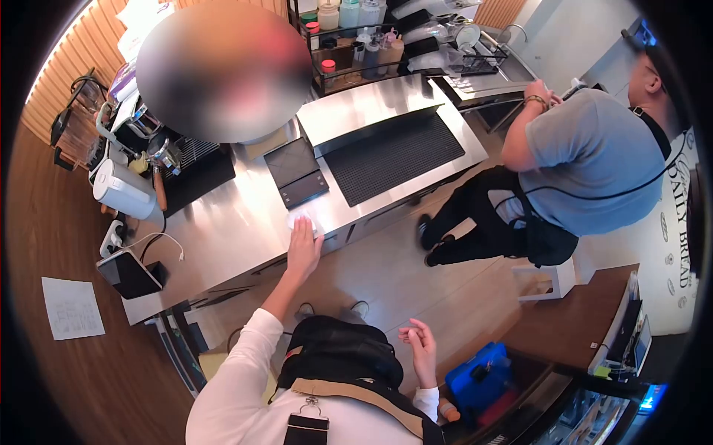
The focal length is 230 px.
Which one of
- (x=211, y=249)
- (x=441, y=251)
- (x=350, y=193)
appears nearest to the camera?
(x=350, y=193)

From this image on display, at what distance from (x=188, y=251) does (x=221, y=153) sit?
0.61 metres

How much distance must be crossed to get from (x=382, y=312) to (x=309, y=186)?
38.17 inches

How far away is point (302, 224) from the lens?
0.59 m

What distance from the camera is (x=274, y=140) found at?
2.045ft

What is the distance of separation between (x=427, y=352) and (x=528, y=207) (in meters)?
0.47

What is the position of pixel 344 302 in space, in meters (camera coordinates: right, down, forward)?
(-0.066, 0.470, 1.263)

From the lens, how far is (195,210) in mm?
863

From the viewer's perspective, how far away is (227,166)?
61.2 cm

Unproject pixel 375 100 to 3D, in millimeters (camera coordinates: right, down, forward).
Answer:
(102, -628, 1067)

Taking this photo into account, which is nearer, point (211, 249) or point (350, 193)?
point (350, 193)

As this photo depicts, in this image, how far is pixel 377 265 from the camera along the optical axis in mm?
1265

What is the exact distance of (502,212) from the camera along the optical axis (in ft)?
1.93

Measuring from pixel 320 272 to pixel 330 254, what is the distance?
0.12m

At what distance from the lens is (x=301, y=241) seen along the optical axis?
1.776ft

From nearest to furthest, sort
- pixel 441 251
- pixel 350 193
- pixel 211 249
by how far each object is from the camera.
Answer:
pixel 350 193, pixel 211 249, pixel 441 251

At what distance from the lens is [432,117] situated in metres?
0.71

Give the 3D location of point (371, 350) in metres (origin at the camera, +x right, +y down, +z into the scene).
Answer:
(0.033, 0.290, 0.453)

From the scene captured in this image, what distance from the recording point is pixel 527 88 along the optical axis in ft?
1.56

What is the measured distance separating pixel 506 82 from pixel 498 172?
25.61 inches

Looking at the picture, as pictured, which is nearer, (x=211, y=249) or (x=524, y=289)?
(x=211, y=249)

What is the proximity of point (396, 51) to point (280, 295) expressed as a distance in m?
0.82
